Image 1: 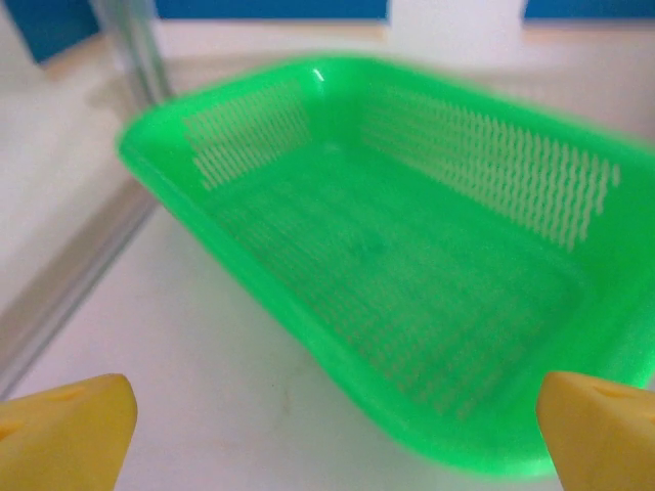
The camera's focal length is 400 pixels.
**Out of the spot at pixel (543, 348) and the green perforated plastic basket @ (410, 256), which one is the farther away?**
the green perforated plastic basket @ (410, 256)

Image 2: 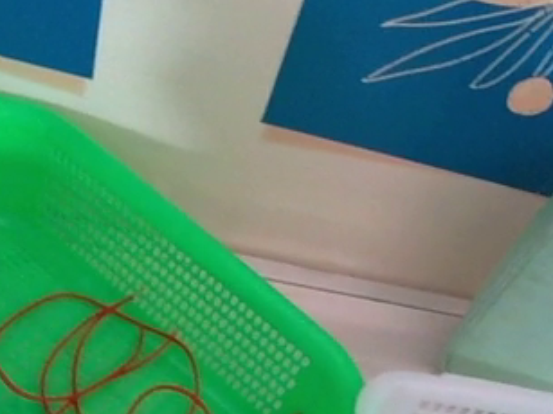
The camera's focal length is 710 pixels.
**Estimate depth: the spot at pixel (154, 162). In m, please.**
0.587 m

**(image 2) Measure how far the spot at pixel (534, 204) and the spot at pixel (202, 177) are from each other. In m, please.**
0.287 m

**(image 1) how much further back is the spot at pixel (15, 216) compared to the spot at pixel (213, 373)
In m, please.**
0.067 m

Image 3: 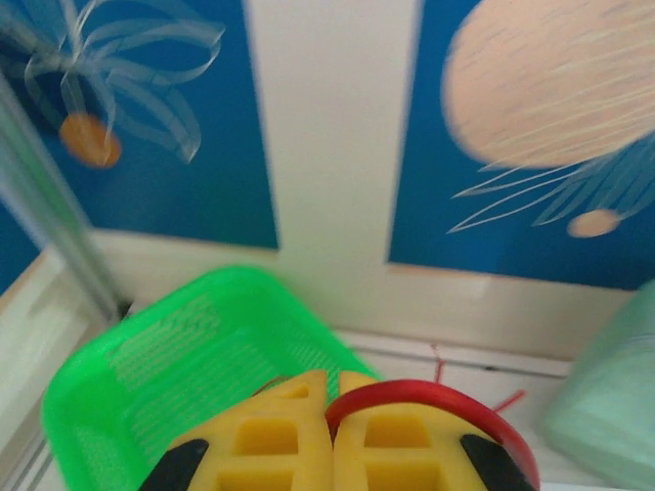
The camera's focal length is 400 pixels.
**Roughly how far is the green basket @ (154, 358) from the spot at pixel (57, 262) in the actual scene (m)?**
0.176 m

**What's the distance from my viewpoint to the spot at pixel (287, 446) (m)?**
0.072 m

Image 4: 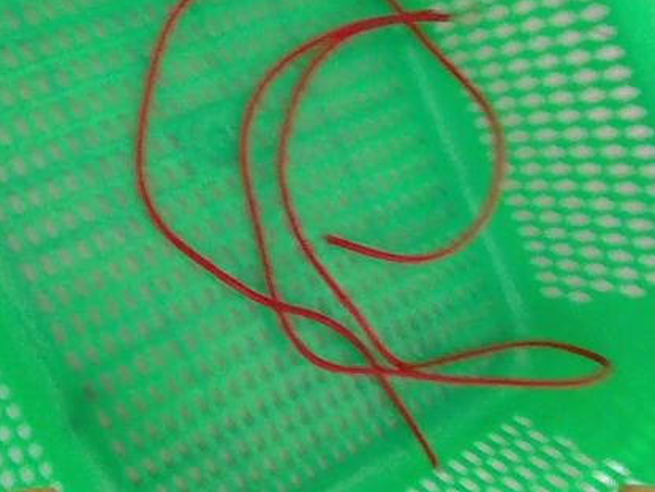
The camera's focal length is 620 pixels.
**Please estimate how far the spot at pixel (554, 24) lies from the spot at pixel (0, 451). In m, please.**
0.226 m

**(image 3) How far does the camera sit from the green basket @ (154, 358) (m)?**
0.482 m

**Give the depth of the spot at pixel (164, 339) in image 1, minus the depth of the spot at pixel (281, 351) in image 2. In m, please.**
-0.191 m

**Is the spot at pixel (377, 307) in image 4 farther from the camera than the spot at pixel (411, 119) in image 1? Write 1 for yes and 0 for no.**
0

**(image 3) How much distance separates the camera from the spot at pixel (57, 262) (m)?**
0.502 m

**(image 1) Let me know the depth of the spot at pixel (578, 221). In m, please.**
0.302 m

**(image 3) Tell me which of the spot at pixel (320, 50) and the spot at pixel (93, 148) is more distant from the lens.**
the spot at pixel (93, 148)

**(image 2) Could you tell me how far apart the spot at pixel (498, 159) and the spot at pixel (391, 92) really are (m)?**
0.113 m

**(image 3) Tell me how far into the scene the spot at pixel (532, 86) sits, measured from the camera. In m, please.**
0.298 m

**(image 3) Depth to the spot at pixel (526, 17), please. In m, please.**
0.267 m

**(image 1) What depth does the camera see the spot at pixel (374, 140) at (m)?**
0.425 m

